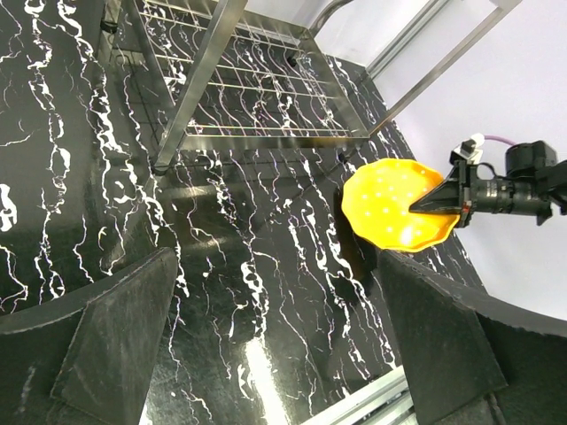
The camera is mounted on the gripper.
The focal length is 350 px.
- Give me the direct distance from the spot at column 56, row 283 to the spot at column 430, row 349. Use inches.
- approximately 13.9 in
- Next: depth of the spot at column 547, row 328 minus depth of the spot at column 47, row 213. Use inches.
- approximately -11.3 in
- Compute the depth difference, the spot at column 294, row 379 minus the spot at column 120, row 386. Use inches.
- approximately 12.7 in
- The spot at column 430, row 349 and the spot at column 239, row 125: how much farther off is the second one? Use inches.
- approximately 18.7 in
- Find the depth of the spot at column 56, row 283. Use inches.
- approximately 13.1 in
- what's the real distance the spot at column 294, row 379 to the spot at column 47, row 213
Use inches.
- approximately 13.1 in
